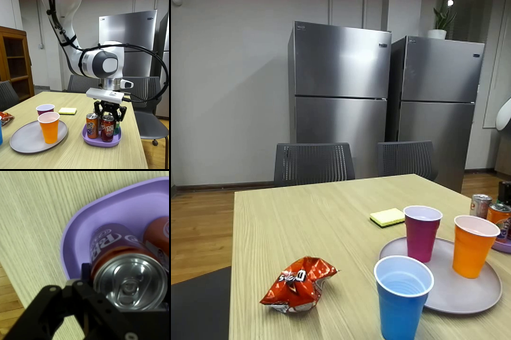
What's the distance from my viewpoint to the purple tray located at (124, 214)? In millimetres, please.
about 215 millimetres

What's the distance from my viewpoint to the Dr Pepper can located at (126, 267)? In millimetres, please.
about 126 millimetres

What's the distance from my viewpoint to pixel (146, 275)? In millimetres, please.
about 126 millimetres

